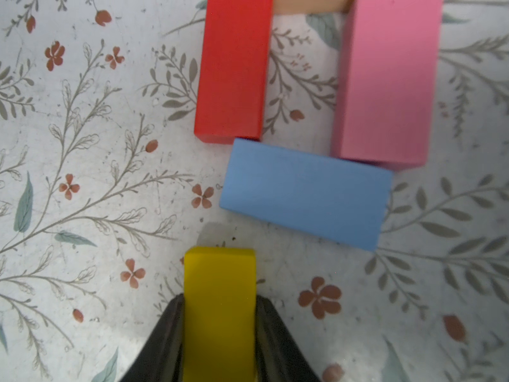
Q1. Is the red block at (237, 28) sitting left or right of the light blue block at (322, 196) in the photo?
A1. Left.

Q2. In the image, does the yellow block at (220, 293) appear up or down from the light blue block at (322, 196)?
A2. Down.

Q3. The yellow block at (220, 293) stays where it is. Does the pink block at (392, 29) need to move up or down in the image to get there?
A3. Down.

